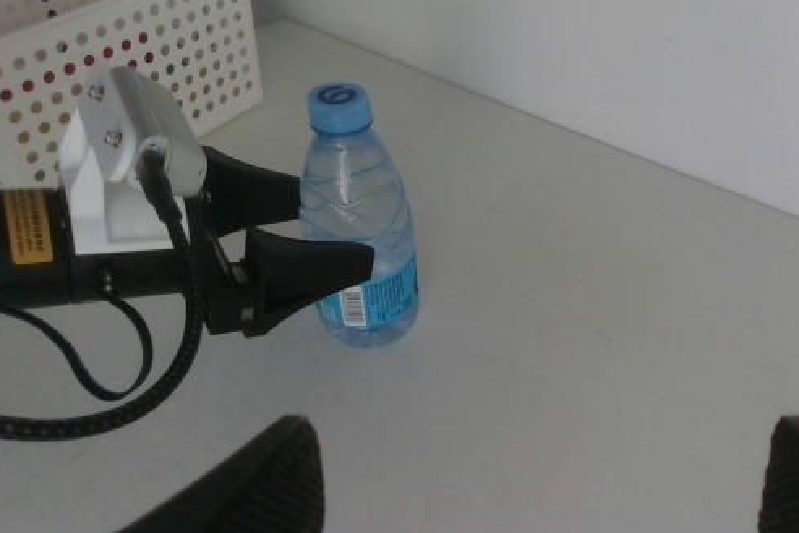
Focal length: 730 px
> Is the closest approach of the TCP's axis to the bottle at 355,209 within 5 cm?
no
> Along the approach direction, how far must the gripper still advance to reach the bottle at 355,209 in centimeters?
29.0 cm or so.
